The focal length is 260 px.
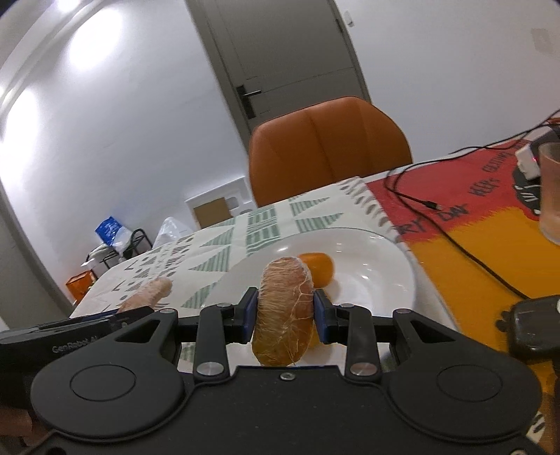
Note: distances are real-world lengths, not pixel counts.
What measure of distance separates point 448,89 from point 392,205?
2.380 feet

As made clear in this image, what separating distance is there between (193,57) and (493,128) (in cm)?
166.7

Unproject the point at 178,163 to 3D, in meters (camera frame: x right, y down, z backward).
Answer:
(-0.761, -0.468, -1.653)

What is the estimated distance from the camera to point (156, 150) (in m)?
1.60

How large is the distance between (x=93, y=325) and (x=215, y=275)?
0.813ft

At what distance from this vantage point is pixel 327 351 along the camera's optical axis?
0.633 feet

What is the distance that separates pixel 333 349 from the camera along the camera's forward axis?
193 millimetres

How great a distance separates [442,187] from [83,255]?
2.69 meters

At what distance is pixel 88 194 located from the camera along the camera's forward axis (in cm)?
167.1

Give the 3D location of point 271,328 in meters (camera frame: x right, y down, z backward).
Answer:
(-0.008, 0.043, -0.110)

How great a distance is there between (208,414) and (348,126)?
2.612 feet

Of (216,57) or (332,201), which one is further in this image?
(216,57)

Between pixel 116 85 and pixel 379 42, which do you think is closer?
pixel 379 42

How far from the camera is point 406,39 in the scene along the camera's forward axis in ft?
2.61

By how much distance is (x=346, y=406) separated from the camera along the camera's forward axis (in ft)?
0.15

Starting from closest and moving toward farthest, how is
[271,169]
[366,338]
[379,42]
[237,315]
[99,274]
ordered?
[366,338], [237,315], [271,169], [379,42], [99,274]

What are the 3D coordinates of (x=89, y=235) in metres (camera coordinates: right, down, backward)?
(-1.764, 0.033, -1.828)

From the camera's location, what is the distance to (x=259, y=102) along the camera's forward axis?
4.958 ft

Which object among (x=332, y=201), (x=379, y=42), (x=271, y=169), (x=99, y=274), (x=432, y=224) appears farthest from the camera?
(x=99, y=274)

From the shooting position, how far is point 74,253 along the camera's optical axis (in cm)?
189.3

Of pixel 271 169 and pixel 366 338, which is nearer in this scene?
pixel 366 338

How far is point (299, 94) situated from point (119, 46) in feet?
4.51

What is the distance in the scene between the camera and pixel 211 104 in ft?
4.91
